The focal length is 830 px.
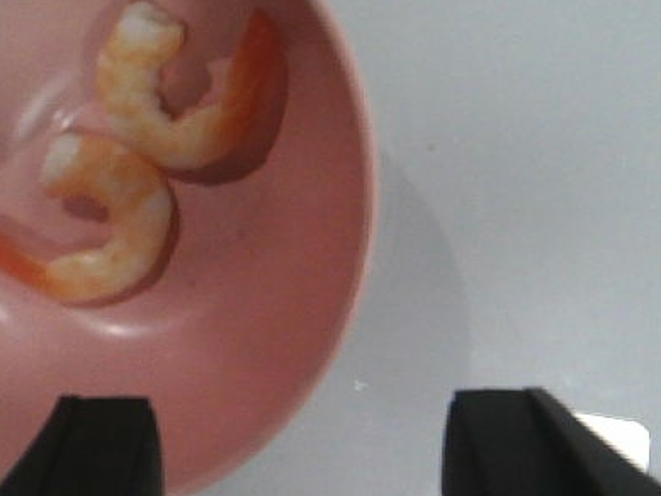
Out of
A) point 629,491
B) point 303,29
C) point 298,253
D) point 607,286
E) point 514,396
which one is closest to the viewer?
point 629,491

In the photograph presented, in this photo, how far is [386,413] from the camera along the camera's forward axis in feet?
0.758

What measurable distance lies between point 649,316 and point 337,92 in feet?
0.344

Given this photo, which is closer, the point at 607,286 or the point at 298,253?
the point at 298,253

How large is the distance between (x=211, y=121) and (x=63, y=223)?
52 millimetres

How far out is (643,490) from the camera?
86 millimetres

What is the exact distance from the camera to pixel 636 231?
0.222m

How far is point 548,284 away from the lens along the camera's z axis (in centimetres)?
22.5

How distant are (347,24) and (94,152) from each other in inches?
3.00

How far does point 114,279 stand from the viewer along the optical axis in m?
0.223

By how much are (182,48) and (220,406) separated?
0.090m

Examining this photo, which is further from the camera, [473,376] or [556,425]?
[473,376]

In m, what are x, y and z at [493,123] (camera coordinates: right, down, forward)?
(0.043, -0.033, 0.224)

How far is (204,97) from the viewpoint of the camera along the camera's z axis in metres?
0.213

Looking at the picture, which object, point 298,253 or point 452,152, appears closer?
point 298,253

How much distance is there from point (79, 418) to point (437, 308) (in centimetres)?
14.0

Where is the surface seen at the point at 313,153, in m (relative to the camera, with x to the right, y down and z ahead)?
(-0.004, -0.023, 0.199)

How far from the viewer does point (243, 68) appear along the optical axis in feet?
0.667

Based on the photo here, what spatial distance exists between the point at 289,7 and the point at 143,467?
11.7cm

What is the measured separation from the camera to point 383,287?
230 mm

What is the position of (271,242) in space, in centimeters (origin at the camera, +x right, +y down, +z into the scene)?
(-1.5, -0.2, 21.5)

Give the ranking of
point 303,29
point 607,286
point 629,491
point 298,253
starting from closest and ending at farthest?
point 629,491, point 303,29, point 298,253, point 607,286

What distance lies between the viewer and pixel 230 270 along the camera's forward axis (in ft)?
0.731
